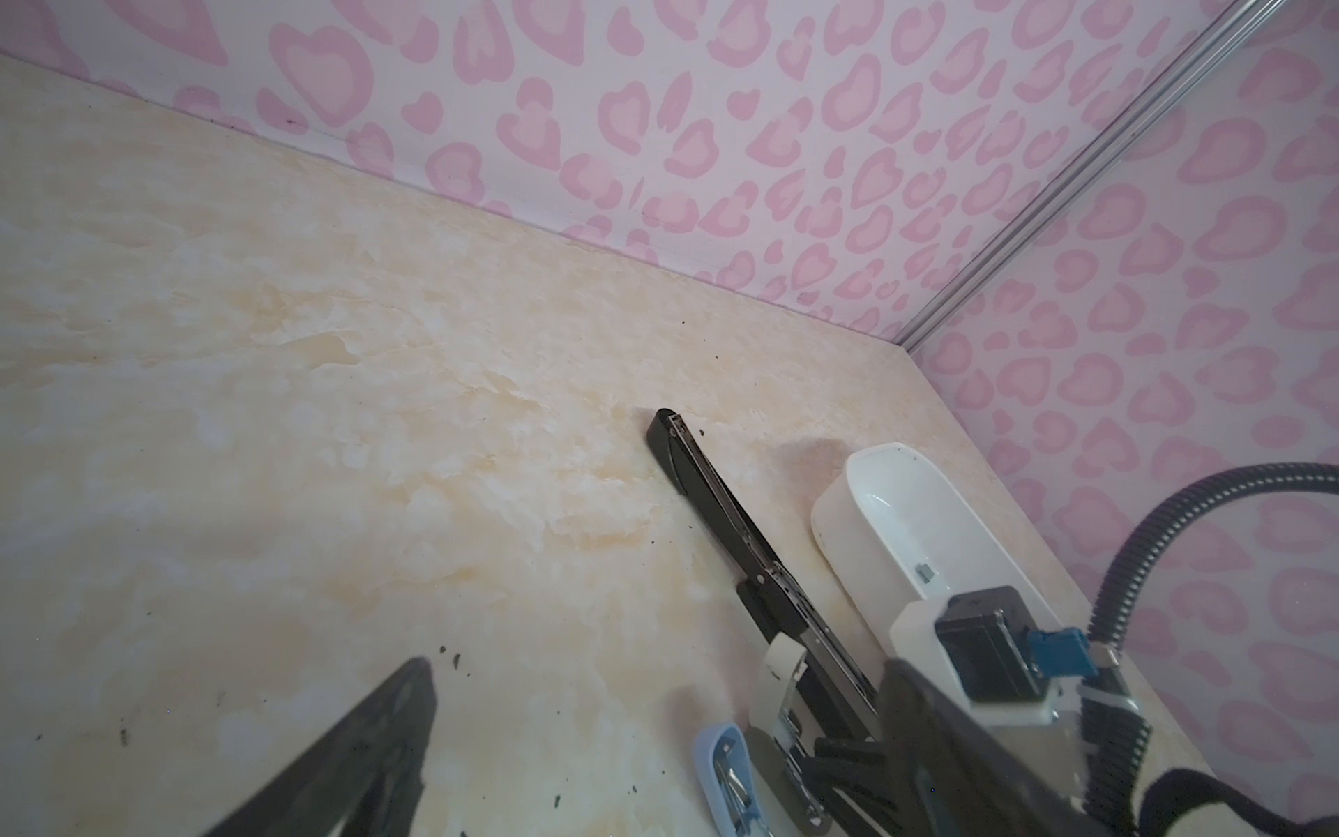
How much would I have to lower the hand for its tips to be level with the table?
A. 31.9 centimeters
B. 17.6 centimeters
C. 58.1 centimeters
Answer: B
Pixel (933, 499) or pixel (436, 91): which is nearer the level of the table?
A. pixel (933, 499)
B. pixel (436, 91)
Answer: A
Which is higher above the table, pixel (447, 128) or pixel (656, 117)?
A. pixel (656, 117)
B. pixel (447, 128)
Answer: A
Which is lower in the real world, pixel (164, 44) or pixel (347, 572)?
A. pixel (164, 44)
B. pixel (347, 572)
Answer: B
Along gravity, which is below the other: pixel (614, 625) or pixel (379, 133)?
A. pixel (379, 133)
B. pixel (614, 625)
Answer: B
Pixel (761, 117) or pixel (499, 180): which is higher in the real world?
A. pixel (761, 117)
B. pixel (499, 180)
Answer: A
